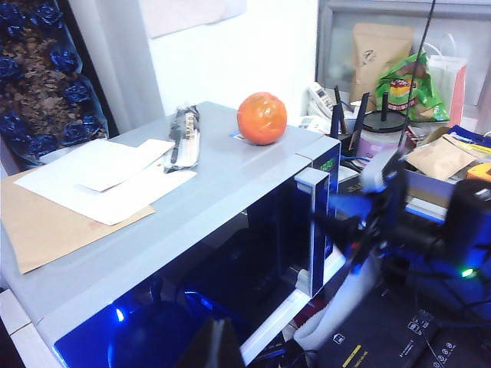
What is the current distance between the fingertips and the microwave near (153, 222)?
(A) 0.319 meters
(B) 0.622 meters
(A) 0.319 meters
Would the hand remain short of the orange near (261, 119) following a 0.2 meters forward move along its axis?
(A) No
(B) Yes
(B) Yes
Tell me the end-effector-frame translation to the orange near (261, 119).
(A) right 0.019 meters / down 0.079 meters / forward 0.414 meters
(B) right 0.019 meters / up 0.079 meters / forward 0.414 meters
(A) right 0.019 meters / down 0.079 meters / forward 0.414 meters
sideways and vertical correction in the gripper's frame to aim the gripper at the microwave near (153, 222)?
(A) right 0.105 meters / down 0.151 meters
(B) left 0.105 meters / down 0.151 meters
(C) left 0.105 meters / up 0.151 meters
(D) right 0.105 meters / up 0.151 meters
(B) left 0.105 meters / down 0.151 meters
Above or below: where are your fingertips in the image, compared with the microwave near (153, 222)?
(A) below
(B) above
(A) below
